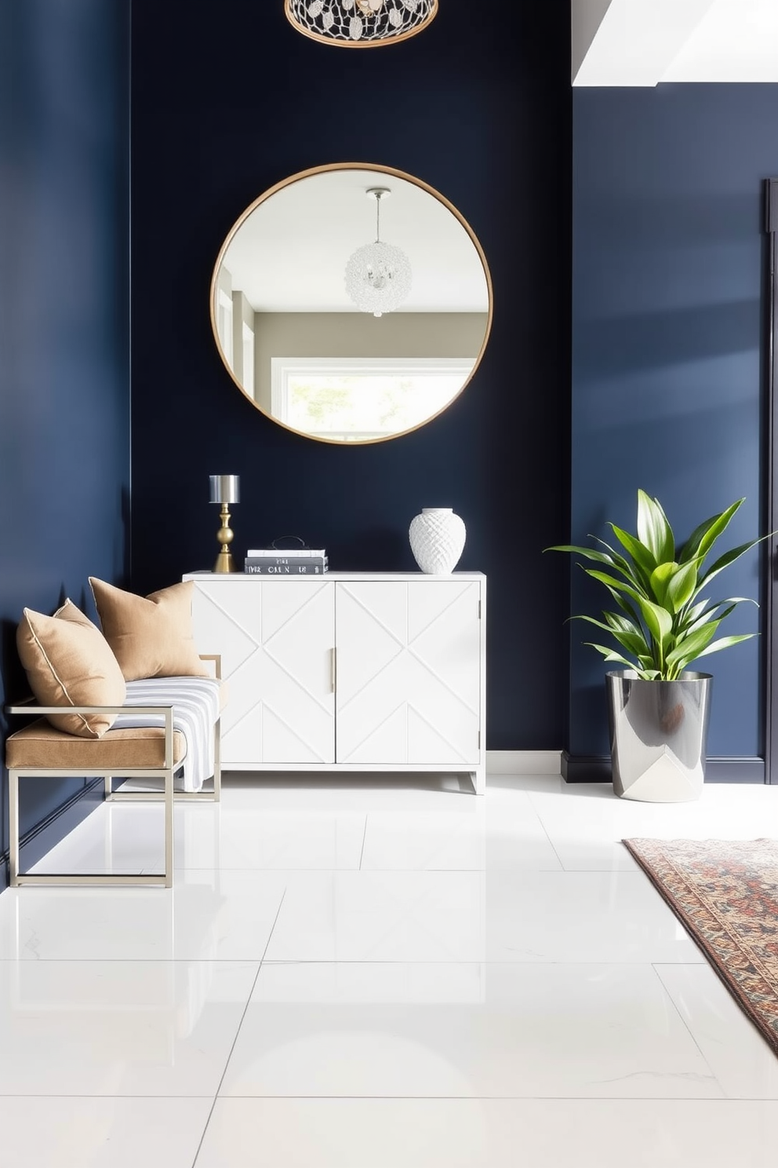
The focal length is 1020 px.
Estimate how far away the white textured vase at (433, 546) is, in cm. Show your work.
Endpoints: (438, 507), (438, 576)
Real size ≈ 26.5 cm
Apparent size = 576 - 507 = 69 px
Distance from the camera = focal length * real size / apparent size = 1020 * 26.5 / 69 = 391.7 cm
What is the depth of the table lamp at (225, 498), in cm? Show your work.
Endpoints: (224, 474), (224, 573)
Real size ≈ 39.2 cm
Apparent size = 573 - 474 = 99 px
Distance from the camera = focal length * real size / apparent size = 1020 * 39.2 / 99 = 403.9 cm
